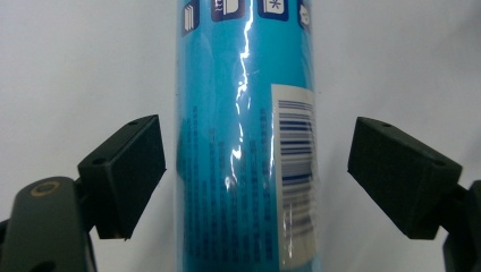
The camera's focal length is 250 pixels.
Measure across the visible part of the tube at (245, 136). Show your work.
True size: about 5.1 cm
Endpoints: (177, 136), (315, 136)
Apparent size = 315 - 177 = 138 px
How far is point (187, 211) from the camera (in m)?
0.086
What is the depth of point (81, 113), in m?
0.134
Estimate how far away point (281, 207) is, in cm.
8.0
